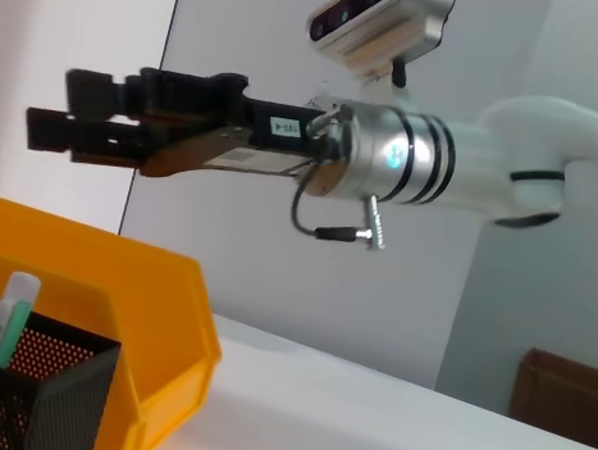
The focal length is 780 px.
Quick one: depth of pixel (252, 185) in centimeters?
The camera is 88.5 centimetres from pixel (252, 185).
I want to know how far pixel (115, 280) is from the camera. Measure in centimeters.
I'd estimate 54.5 centimetres.
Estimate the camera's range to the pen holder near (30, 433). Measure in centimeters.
It's about 31.2 centimetres away.
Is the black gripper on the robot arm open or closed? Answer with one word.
Open
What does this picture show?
A silver and white robot arm with a black gripper reaches across a white surface where an orange-yellow bin and a black mesh holder stand.
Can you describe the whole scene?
A robot arm with a black two-fingered gripper and a mounted camera extends in from the right, in front of pale grey and white panels. At the lower left are an orange-yellow plastic bin and a black mesh holder with a white and teal object at it. A brown box-like object is partly visible at the lower right.
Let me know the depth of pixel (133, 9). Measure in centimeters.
It's about 81.0 centimetres away.
